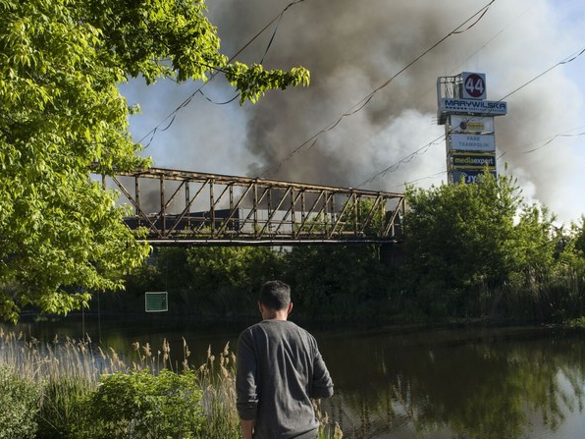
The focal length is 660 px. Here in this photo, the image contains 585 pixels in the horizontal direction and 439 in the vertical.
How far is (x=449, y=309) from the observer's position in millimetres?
31908

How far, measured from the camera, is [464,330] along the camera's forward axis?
2670 centimetres

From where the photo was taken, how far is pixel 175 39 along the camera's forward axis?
7697 mm

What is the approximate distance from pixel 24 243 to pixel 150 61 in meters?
2.57

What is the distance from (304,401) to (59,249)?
13.5 ft

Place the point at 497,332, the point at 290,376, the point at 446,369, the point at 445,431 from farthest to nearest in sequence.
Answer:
the point at 497,332 > the point at 446,369 > the point at 445,431 > the point at 290,376

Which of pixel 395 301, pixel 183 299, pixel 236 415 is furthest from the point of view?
pixel 183 299

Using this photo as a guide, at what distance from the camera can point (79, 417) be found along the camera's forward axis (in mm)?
7519

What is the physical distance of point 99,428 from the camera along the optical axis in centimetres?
700

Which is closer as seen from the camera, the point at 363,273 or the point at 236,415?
the point at 236,415

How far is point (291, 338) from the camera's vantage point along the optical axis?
153 inches

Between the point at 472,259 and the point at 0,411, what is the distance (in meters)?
27.2

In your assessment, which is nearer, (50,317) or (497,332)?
(497,332)

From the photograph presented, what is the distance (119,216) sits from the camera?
7900 millimetres

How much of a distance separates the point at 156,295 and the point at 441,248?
24.6 meters

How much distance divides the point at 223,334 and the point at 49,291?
22680 mm

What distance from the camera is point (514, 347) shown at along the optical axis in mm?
20736

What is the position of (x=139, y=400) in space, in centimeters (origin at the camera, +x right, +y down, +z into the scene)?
(-156, 185, 674)

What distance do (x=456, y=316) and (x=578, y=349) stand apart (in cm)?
1135

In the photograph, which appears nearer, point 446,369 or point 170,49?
point 170,49

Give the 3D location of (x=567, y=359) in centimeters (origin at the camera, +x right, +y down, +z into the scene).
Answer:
(758, 387, 1790)

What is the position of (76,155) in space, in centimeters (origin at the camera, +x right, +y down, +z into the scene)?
(-220, -65, 682)

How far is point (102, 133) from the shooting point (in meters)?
6.64
